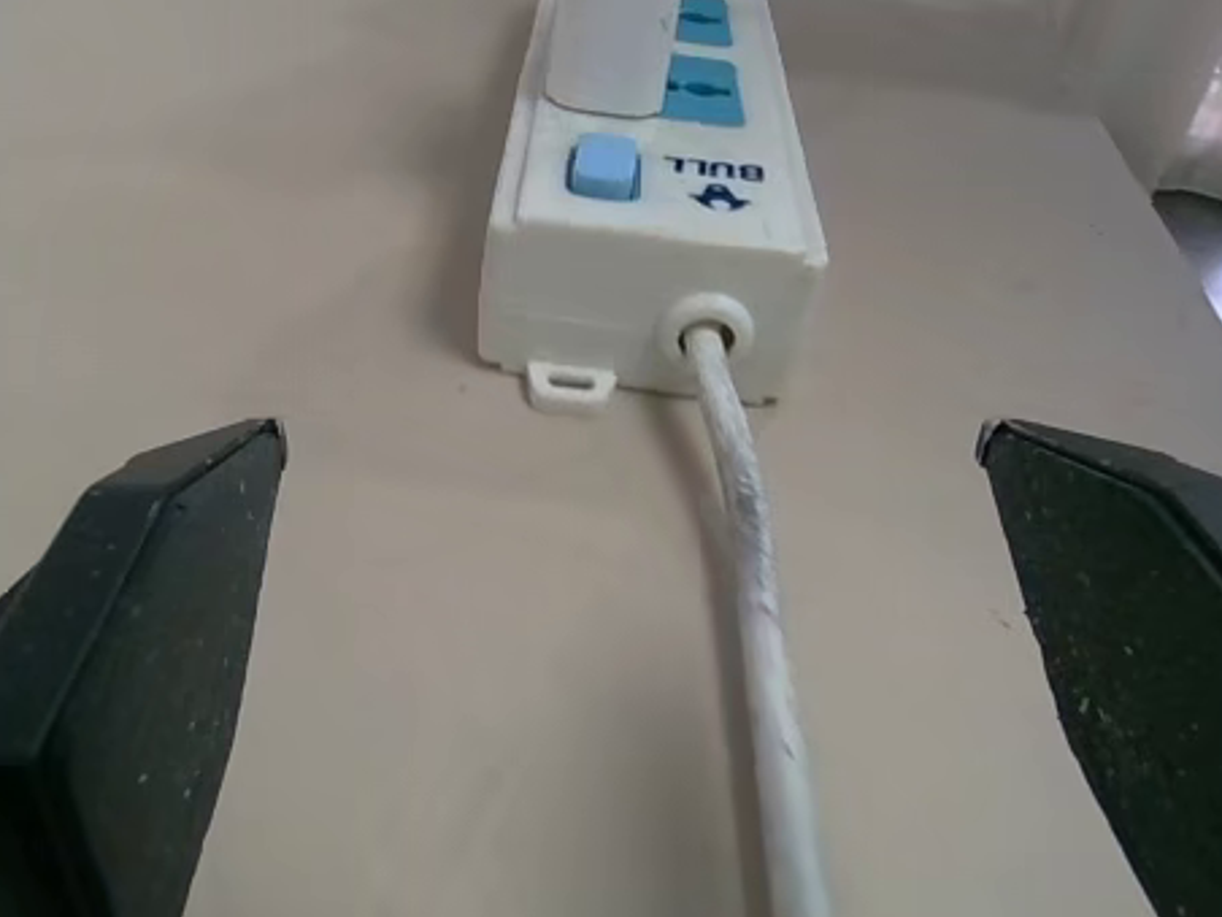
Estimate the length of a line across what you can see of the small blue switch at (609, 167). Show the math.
Actual size ≈ 1.3 cm
Endpoints: (569, 167), (639, 167)
Size in the image = 639 - 569 = 70 px
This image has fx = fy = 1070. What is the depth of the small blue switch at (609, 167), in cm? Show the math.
Depth = focal length · actual size / size in the image = 1070 · 1.3 / 70 = 19.9 cm
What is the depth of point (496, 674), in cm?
15.5
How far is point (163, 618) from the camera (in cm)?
7.2
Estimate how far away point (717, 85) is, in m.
0.228
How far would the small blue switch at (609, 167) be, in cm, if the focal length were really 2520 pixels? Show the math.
Depth = focal length · actual size / size in the image = 2520 · 1.3 / 70 = 46.8 cm
